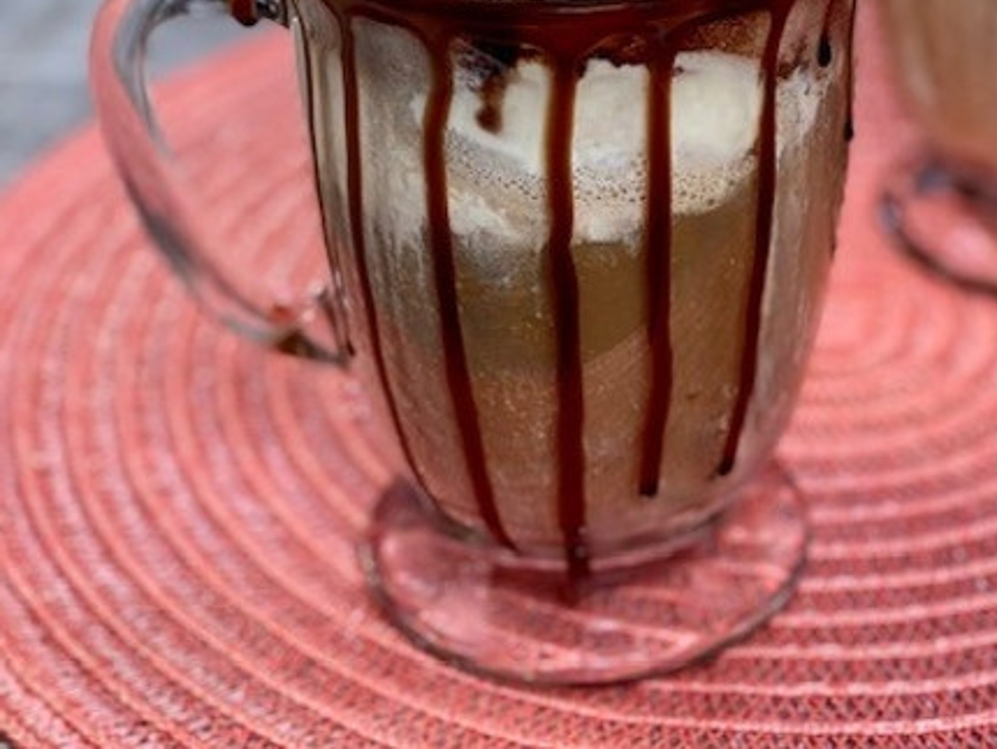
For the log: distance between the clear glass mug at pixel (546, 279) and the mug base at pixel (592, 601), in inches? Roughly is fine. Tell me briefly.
3 inches
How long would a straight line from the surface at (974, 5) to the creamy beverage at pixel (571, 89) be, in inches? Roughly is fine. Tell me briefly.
The distance is about 7 inches.
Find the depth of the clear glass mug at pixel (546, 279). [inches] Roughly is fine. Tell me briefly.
Close to 20 inches.
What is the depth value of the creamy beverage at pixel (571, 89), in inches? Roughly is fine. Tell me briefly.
I'd say 19 inches.
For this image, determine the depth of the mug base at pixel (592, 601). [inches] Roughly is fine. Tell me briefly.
Roughly 22 inches.
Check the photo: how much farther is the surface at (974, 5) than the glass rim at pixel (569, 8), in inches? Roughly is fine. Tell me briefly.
I'd say 7 inches.
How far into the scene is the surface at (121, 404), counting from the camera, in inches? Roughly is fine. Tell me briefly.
The depth is 24 inches.
